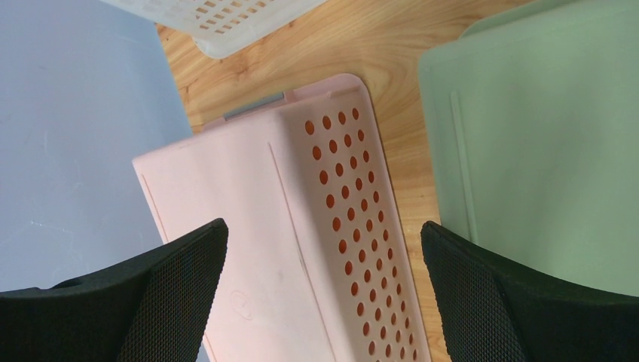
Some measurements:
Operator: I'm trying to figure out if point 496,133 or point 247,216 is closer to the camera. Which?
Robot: point 496,133
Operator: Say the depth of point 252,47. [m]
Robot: 0.272
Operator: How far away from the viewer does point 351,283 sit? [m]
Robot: 0.204
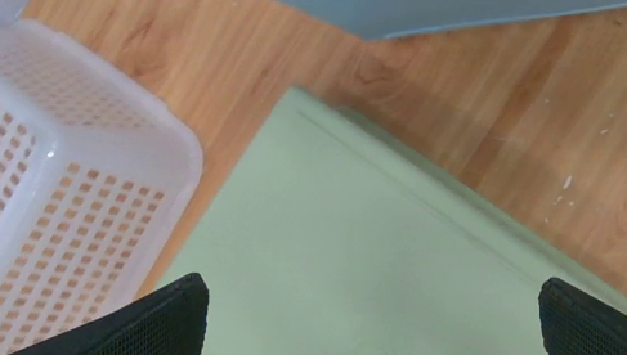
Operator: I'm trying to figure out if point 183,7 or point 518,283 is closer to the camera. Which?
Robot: point 518,283
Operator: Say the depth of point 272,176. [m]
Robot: 0.322
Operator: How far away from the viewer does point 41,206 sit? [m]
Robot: 0.378
